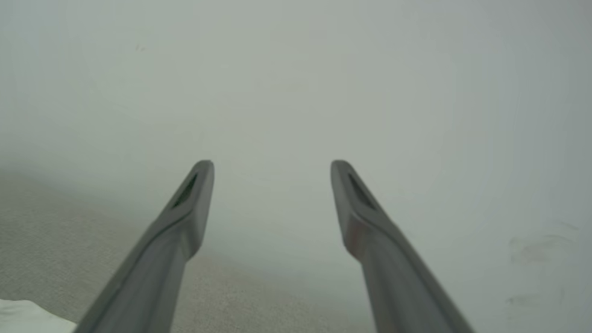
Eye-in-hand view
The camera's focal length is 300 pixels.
Q: Camera-to-spot at pixel 299,135 range? No need to be exact.
A: approximately 0.50 metres
Q: The spot at pixel 562,59 closer than 0.6 metres to the lens? Write 1 for yes and 0 for no.
A: 1
Q: How far is the spot at pixel 280,236 located from the spot at pixel 562,59? No need to be exact.
A: approximately 0.51 metres
